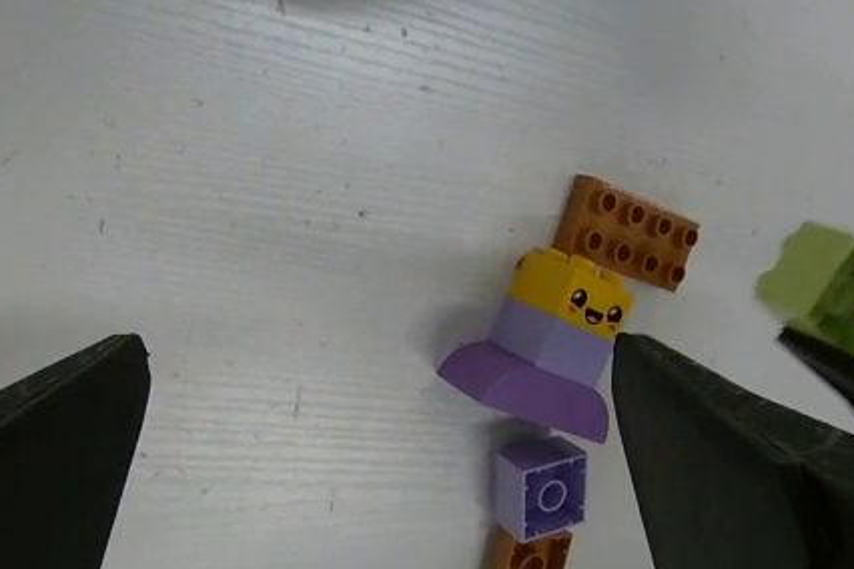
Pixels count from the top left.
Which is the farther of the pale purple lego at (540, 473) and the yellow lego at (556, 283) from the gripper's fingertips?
the pale purple lego
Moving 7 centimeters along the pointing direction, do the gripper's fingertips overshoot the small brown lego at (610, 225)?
no
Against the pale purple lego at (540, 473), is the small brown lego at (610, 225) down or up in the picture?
up
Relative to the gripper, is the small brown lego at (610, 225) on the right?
yes
